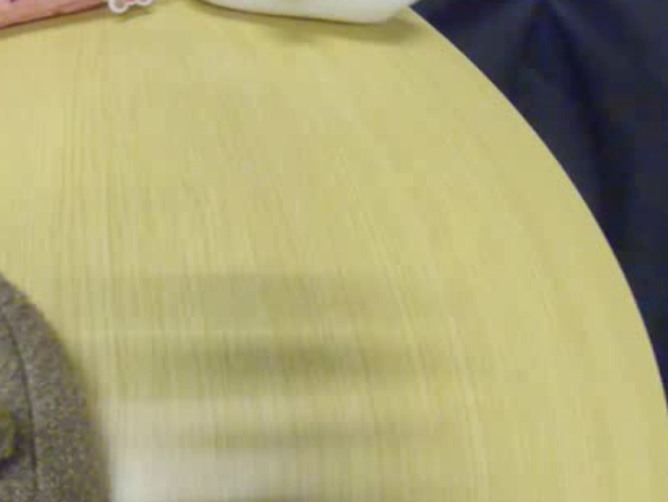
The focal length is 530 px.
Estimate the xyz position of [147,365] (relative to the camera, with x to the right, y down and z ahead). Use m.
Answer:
(-0.072, 0.051, 0.190)

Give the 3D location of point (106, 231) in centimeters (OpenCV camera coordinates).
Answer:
(-10.4, -1.2, 22.9)

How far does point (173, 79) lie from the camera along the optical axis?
328mm

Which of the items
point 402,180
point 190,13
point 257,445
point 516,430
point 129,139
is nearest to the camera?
point 257,445

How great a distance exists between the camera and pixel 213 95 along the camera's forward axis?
0.323 m

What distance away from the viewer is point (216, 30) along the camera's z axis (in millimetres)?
388

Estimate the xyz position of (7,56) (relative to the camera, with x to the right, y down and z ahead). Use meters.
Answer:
(-0.215, -0.184, 0.320)

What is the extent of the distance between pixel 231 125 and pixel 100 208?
106 mm

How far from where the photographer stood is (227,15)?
41.1 cm

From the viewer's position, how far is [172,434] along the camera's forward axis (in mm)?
175

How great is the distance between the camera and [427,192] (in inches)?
12.35

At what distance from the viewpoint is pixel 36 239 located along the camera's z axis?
8.46 inches

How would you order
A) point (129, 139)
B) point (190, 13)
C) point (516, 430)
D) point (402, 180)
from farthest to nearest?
point (190, 13) > point (402, 180) > point (129, 139) > point (516, 430)

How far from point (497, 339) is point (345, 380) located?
0.308 feet

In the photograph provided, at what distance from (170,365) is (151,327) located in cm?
2.1

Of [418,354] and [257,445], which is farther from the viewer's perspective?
[418,354]

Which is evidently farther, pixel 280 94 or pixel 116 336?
pixel 280 94

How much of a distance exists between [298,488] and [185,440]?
0.048m

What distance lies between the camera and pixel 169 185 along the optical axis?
0.258 m

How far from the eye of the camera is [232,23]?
0.401 m

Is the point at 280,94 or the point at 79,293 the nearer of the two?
the point at 79,293

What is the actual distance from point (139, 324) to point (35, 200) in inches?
3.88

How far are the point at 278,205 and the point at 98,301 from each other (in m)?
0.109
